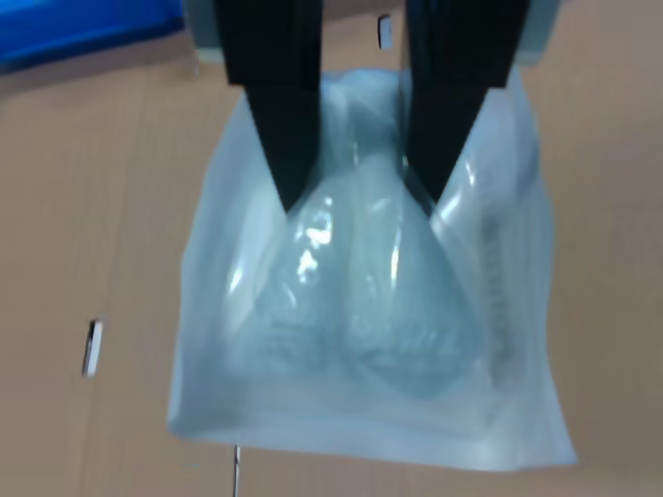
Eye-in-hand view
the point at column 566, row 442-the point at column 73, row 470 closer to camera: the point at column 566, row 442
the point at column 572, row 46 depth value: 33.6 cm
proximity winner the point at column 17, row 317 vs the point at column 637, row 166: the point at column 637, row 166
